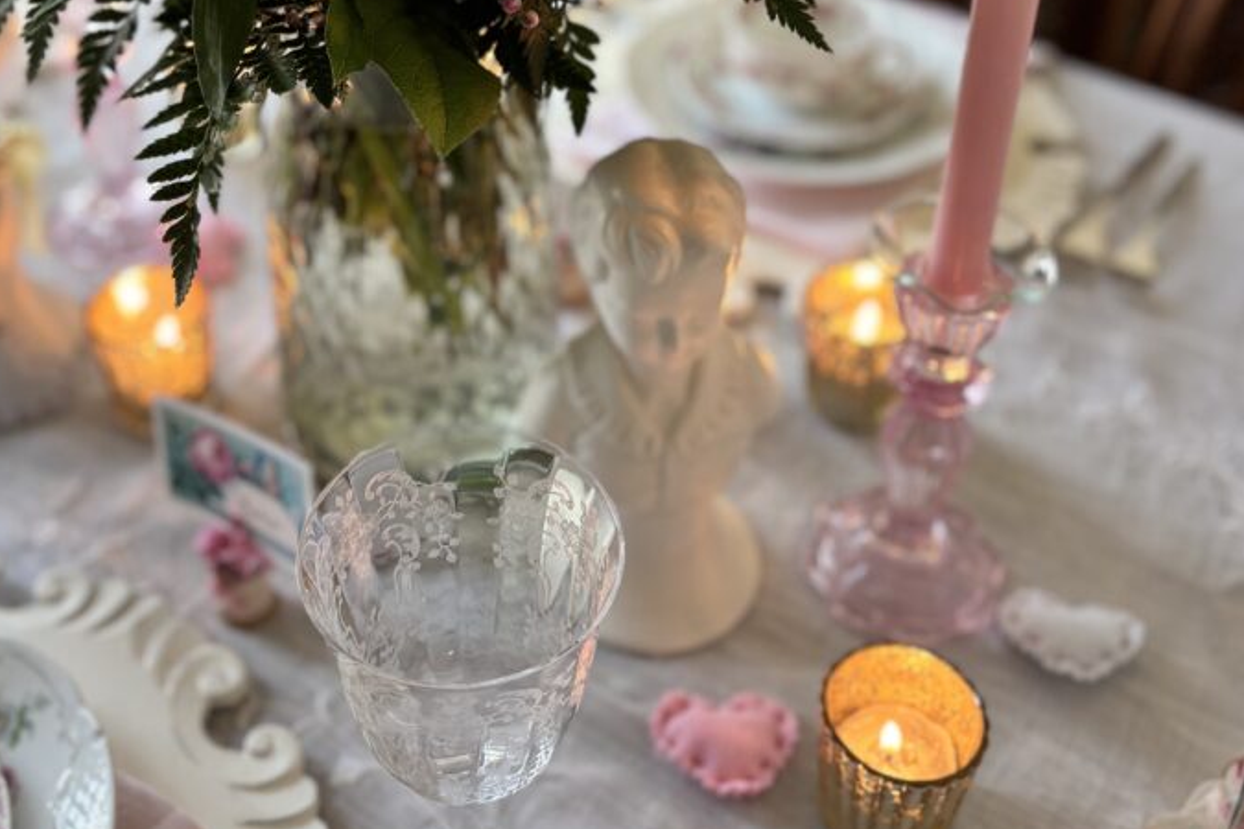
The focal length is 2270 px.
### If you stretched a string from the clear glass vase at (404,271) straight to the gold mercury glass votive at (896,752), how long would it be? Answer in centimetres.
22.1 cm

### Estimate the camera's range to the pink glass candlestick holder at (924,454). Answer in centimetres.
75.9 cm

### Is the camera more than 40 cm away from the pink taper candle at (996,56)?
Yes

